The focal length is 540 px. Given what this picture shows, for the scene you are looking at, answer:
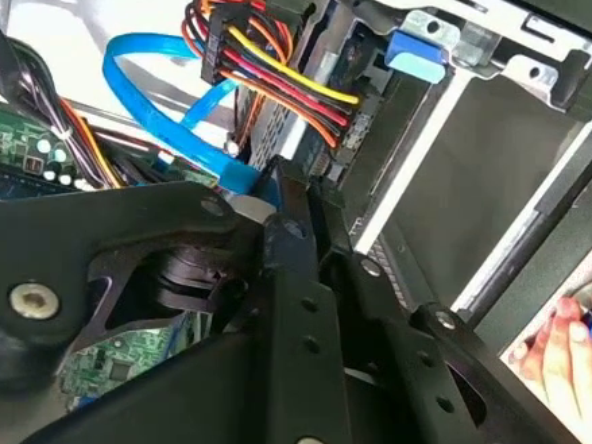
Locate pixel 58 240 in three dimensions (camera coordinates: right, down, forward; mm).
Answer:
(-36, 3, 79)

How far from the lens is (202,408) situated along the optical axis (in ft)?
0.229

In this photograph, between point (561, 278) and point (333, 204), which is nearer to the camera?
point (333, 204)

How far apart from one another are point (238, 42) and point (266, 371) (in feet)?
0.374

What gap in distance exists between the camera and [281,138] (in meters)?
0.193

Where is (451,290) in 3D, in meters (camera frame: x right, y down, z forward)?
(0.068, 0.030, 0.239)

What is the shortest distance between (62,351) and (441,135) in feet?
0.821

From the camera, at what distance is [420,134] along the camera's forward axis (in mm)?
176

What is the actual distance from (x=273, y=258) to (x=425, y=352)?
32 millimetres

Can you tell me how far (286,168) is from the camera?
0.145 m

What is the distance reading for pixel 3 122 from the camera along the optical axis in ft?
0.964

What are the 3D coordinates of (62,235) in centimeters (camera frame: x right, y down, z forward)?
(-3.6, 0.2, 8.0)

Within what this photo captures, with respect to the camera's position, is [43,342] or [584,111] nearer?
[43,342]

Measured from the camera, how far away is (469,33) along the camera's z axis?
0.161 meters

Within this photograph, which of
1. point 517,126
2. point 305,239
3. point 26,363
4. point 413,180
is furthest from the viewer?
point 413,180

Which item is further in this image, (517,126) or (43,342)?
(517,126)

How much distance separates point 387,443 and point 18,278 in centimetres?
5.8

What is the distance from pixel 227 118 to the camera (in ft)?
1.041

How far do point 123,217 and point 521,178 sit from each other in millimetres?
168

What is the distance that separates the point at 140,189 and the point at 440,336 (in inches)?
2.69

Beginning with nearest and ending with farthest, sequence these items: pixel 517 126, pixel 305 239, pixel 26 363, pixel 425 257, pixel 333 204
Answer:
pixel 26 363 < pixel 305 239 < pixel 333 204 < pixel 517 126 < pixel 425 257

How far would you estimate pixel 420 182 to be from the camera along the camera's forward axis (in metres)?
0.293

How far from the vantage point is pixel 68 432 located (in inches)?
2.30
